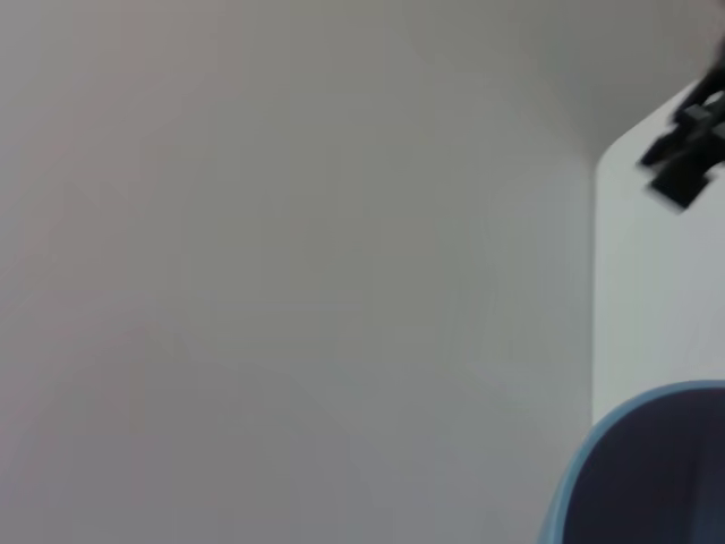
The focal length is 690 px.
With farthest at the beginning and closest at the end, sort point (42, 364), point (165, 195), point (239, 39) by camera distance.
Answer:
point (239, 39) > point (165, 195) > point (42, 364)

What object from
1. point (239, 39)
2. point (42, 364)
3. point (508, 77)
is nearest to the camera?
point (42, 364)

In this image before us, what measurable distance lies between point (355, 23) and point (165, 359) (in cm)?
36.3

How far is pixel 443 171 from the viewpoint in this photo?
0.571 m

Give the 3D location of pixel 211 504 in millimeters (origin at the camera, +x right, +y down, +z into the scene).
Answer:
(-72, 115, 347)

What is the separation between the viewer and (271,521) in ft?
1.178

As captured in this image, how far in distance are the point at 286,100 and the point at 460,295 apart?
0.193 meters

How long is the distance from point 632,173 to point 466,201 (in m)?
0.177

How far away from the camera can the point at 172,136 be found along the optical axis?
43.8cm

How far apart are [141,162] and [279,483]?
0.671ft

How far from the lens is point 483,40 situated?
27.64 inches

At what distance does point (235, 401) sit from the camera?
1.243 ft

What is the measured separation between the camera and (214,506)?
0.348m

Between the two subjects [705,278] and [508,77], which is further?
[508,77]

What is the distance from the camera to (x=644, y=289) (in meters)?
0.543

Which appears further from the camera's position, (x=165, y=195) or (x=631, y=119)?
(x=631, y=119)

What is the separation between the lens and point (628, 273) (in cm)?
56.9

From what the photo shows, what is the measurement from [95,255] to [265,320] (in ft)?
0.333

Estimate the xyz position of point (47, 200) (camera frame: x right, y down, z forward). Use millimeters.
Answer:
(-165, -40, 374)

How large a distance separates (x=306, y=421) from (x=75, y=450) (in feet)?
0.409

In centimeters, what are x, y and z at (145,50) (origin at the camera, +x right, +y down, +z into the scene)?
(-13.8, -14.8, 45.8)

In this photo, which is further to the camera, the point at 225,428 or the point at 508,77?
the point at 508,77

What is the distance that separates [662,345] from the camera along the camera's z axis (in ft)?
1.634
